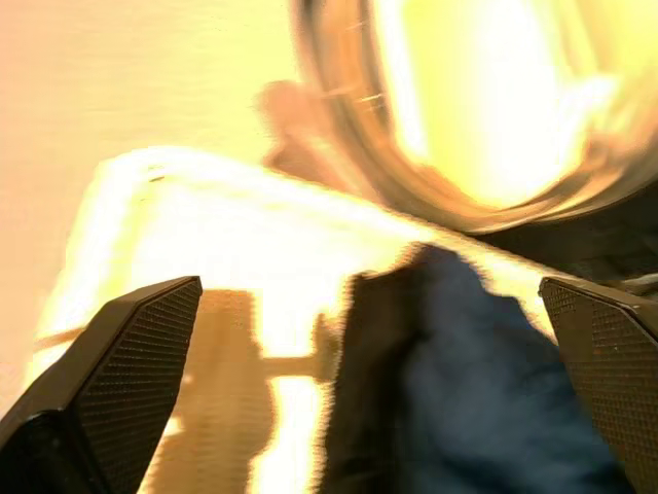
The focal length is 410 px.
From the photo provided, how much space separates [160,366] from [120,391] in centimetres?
1.7

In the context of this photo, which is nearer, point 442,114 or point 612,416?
point 612,416

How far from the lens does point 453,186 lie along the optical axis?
307 millimetres

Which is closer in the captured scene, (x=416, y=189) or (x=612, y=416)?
(x=612, y=416)

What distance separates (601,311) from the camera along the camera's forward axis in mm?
84

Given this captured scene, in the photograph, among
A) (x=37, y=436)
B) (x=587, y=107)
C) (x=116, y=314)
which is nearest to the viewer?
(x=37, y=436)

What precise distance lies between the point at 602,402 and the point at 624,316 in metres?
0.022

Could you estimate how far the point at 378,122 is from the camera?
311 millimetres

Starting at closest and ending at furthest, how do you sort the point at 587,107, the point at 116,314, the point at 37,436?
the point at 37,436 < the point at 116,314 < the point at 587,107

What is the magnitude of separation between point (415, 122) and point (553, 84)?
9.1cm

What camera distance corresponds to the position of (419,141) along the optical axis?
1.002 feet

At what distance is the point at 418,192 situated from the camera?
313 millimetres

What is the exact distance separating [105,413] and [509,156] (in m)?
0.291

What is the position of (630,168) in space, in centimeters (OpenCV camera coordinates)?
(20.2, -5.5, 26.5)

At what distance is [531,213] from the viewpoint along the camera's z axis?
30.7 cm

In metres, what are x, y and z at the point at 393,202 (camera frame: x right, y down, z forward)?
(0.053, -0.038, 0.322)

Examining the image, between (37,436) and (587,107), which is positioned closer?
(37,436)

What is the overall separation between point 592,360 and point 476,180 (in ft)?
0.756

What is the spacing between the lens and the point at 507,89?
0.875ft

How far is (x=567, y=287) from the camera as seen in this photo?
98 mm

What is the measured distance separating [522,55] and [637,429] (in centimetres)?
24.5

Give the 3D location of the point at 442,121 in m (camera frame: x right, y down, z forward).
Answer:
(0.084, -0.093, 0.293)

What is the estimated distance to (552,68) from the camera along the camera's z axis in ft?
0.816
